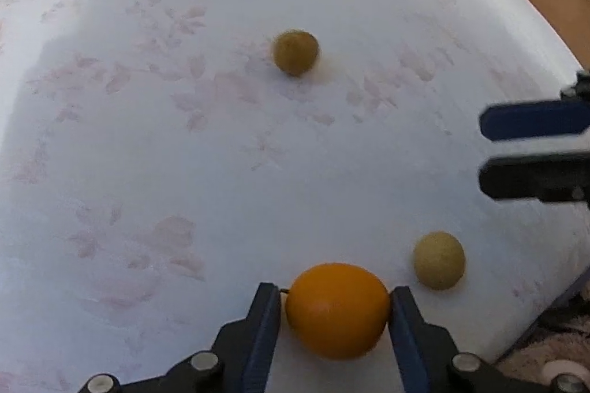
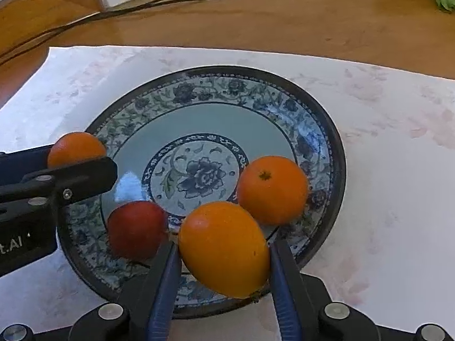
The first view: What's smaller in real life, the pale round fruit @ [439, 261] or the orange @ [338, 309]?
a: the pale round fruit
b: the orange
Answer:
a: the pale round fruit
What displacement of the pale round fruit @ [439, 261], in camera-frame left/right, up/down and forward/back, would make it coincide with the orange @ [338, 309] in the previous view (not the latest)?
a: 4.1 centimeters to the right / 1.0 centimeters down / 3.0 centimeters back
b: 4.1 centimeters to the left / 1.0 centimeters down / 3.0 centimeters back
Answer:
b: 4.1 centimeters to the left / 1.0 centimeters down / 3.0 centimeters back
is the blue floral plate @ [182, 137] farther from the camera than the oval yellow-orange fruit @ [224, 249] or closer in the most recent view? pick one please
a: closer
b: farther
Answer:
b: farther
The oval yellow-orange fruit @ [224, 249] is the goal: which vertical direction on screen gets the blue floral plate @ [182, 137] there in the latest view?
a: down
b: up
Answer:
a: down
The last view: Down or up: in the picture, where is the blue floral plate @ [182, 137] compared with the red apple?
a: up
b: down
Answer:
a: up
